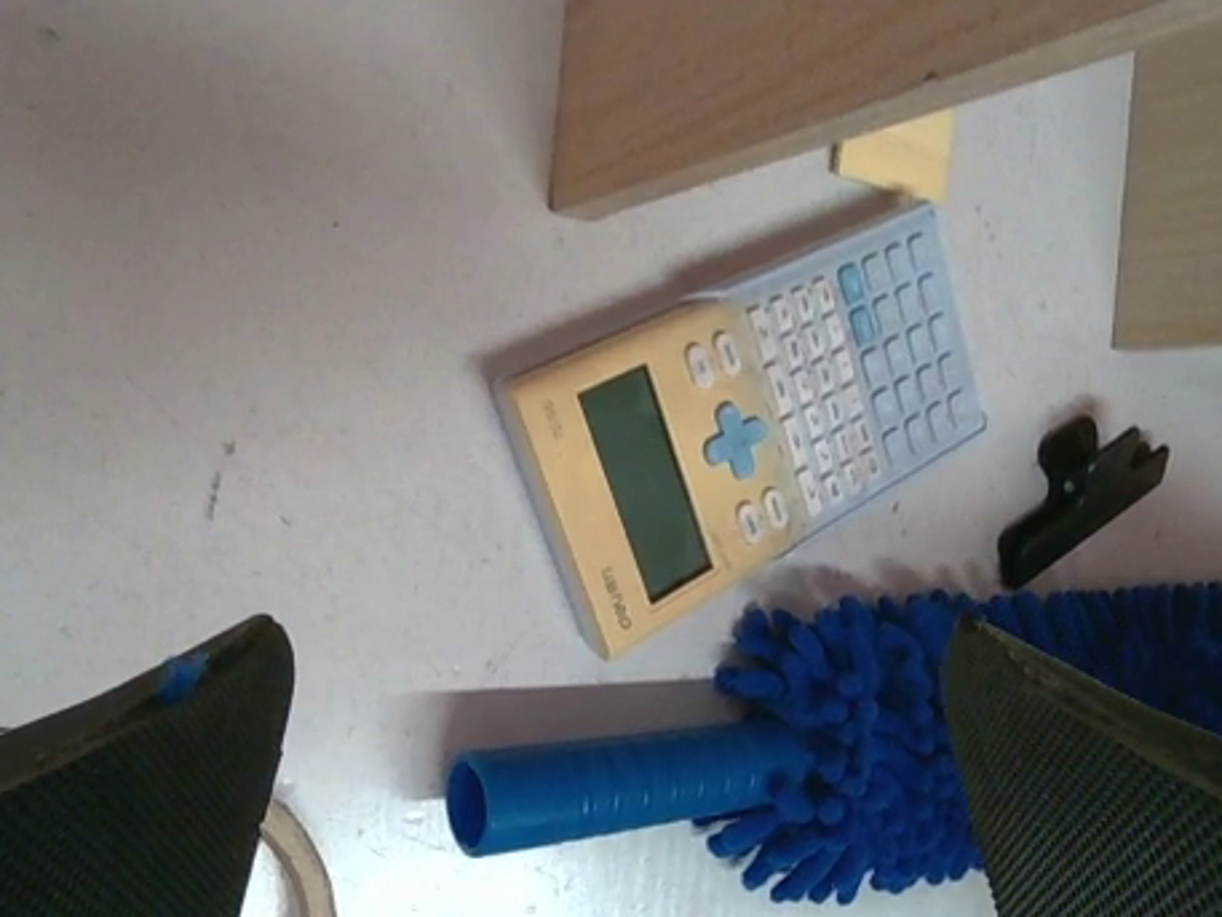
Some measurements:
The ribbed blue handle: how wide? [inches] Roughly is fine. Answer: around 1 inch
Would you mind estimating how wide the calculator is? [inches] Roughly is fine. Answer: around 3 inches
What is the Euclidean distance between the black clip at (1092, 482) and the calculator at (688, 447)? [inches] Roughly is fine. Answer: around 7 inches
